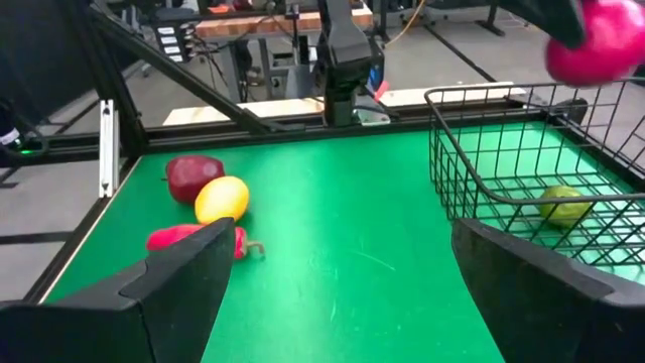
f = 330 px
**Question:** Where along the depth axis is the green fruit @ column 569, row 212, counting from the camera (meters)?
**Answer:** 0.342 meters

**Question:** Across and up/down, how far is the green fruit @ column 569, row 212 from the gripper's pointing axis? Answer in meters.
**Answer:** right: 0.251 meters; down: 0.097 meters

